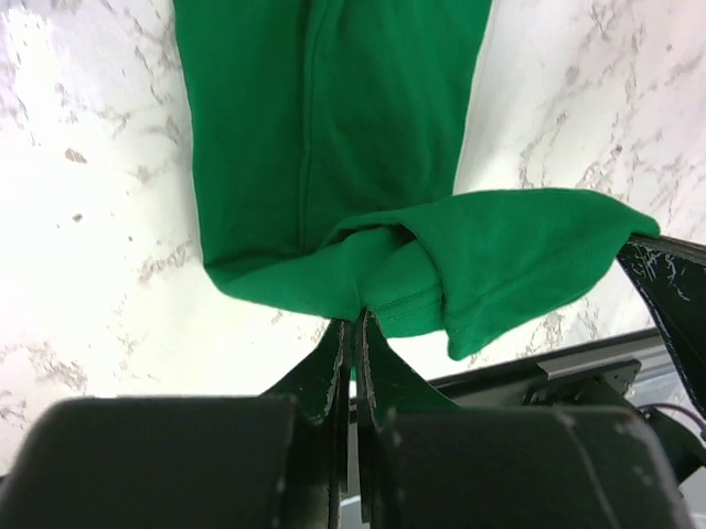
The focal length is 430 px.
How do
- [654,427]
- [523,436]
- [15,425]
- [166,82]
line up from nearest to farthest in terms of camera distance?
[523,436], [166,82], [15,425], [654,427]

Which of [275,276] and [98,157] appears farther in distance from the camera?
[98,157]

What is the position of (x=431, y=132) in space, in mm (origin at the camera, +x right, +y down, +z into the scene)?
(46, -84, 271)

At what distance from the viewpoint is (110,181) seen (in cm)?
22.6

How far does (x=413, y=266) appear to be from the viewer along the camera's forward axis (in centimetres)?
16.2

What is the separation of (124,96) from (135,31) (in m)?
0.03

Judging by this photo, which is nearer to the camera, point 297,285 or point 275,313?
point 297,285

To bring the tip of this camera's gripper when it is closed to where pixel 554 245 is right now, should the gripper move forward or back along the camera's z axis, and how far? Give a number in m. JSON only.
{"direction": "forward", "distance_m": 0.039}

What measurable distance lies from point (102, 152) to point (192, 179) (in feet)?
0.15

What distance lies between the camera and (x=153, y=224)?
0.24 m

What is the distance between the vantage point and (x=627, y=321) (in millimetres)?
524

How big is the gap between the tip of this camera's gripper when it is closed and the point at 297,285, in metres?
0.03

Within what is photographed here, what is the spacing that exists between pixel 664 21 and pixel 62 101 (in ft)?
1.31

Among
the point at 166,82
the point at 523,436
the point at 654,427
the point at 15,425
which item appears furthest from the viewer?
the point at 654,427

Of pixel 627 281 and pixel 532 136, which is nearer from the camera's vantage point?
pixel 532 136

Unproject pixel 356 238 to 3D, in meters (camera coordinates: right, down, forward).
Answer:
(-0.001, -0.011, 0.176)

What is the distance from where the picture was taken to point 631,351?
56.3 cm

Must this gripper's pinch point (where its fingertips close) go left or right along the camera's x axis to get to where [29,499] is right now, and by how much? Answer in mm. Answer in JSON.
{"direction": "left", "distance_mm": 21}

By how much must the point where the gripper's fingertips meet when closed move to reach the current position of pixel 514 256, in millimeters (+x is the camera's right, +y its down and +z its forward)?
(67, -23, 32)

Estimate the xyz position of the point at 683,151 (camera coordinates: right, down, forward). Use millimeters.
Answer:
(308, -109, 406)

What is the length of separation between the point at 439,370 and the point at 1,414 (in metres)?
0.34

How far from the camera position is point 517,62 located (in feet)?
0.94

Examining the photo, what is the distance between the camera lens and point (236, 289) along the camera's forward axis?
251 millimetres

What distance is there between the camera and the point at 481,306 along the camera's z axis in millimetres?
172

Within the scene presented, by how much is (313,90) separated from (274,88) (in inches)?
0.84

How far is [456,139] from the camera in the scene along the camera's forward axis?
0.28m

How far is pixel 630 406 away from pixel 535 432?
1.952ft
